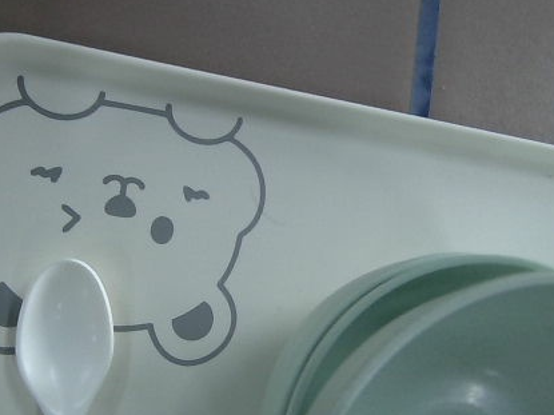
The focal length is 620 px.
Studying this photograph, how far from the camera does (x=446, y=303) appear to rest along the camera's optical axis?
18.4 centimetres

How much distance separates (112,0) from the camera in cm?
23.4

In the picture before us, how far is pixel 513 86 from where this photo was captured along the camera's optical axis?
30.1 cm

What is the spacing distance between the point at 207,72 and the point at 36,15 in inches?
2.65

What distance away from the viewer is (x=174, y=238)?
0.784ft

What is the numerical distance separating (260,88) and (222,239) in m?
0.063

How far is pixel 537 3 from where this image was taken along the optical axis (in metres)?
0.307

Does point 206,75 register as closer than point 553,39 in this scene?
Yes

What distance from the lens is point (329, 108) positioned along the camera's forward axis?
261mm

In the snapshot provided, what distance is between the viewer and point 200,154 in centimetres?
24.4

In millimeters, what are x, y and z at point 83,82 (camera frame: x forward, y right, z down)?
(228, -72, -47)

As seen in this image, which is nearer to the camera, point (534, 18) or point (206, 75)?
point (206, 75)

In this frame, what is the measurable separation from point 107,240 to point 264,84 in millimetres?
90

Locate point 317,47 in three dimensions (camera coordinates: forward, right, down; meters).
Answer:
(0.265, 0.017, -0.068)

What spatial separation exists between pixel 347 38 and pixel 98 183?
0.404 feet

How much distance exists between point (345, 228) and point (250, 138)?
0.056 meters

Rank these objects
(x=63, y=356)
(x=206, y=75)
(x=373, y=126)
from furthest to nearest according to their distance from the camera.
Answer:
(x=373, y=126) → (x=206, y=75) → (x=63, y=356)

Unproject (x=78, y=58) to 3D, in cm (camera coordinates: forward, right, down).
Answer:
(22.4, -7.3, -5.5)

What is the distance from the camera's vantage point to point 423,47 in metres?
0.284

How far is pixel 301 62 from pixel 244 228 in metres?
0.074

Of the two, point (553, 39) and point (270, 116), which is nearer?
point (270, 116)

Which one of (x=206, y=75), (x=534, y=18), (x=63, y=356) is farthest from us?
(x=534, y=18)

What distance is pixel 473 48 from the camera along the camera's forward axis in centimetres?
29.3
